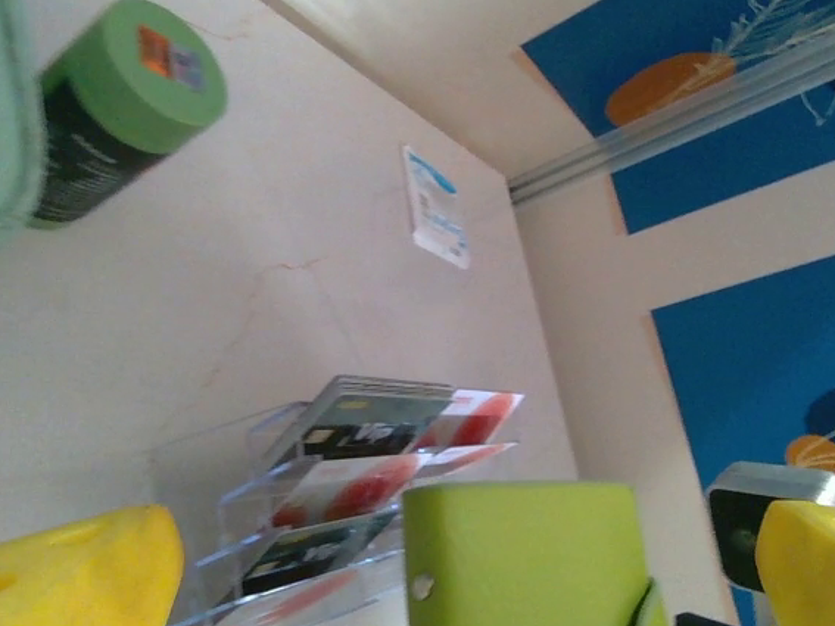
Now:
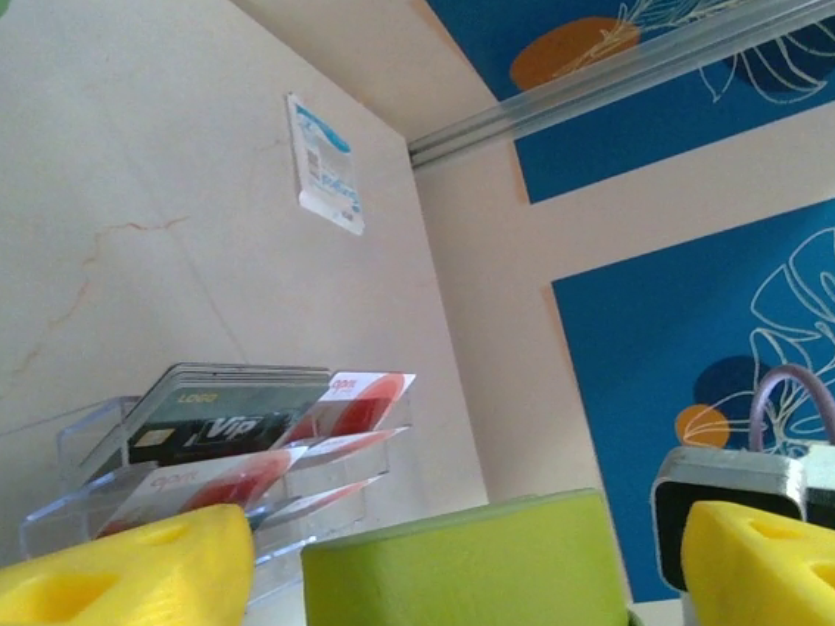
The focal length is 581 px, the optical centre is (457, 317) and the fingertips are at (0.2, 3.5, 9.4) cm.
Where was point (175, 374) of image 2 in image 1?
[338, 384]
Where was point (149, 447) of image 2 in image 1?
[314, 444]
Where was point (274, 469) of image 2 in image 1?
[404, 472]
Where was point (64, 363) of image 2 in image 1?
[236, 379]
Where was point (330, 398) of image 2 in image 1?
[450, 412]
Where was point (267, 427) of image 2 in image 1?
[399, 435]
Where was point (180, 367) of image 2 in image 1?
[341, 378]
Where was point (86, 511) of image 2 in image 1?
[269, 495]
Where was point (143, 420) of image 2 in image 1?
[314, 420]
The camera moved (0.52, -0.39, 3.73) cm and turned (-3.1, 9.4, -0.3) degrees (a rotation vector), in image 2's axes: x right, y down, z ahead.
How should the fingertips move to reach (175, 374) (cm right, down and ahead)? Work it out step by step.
In image 1: (338, 384)
Lens distortion: small
Corrected for the turn = (338, 384) rotated by (3.1, -9.4, 0.3) degrees = (235, 354)
Disparity in x = 235 - 175 = 60 px
Pixels from centre = 235 - 457 = -222 px
Depth = (focal length * move right - pixels from centre * move ahead) / disparity = (581 * 0.52 - (-222) * 3.73) / 60 = (302.12 - (-828.06)) / 60 = 1130.18 / 60 = 18.8 cm
Right of the camera = (x - centre x) * depth / focal length = (175 - 457) * 18.8 / 581 = -9.1 cm
Down from the camera = (y - centre y) * depth / focal length = (374 - 317) * 18.8 / 581 = 1.8 cm
Offset = (right, down, depth) - fingertips = (-9.1, 1.8, 18.8) - (0.2, 3.5, 9.4) = (-9.3, -1.7, 9.4) cm
Would the fingertips close on that exact spot? no
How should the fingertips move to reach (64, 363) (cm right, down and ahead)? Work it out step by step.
In image 1: (236, 379)
Lens distortion: too large to triangulate
Depth ~ 26.5 cm
Right of the camera ~ -18.2 cm
Down from the camera ~ 2.1 cm
Offset = (right, down, depth) - fingertips = (-18.2, 2.1, 26.5) - (0.2, 3.5, 9.4) = (-18.4, -1.4, 17.1) cm
Would the fingertips close on that exact spot? no
